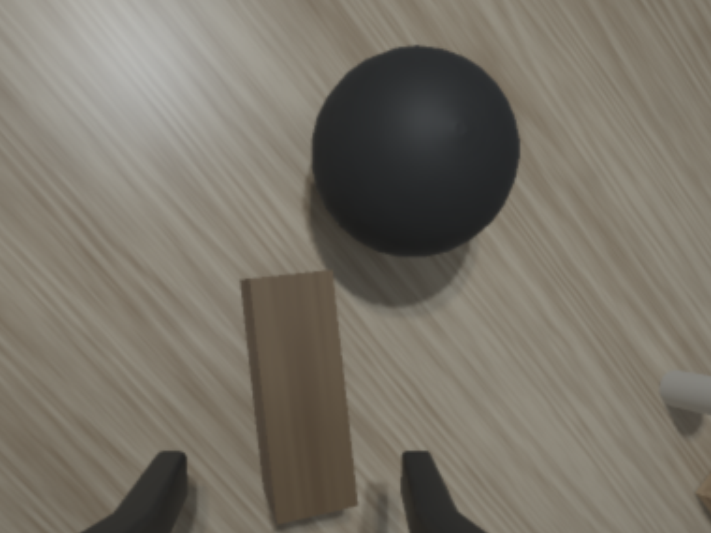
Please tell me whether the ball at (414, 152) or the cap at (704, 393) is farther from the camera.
The cap
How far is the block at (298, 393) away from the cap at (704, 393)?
0.169 metres
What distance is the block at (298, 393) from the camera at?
0.177 metres
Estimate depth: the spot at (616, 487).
0.247 metres
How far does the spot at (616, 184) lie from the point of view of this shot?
0.252 metres
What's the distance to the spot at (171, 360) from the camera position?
0.196 metres
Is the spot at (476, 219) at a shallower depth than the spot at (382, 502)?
Yes
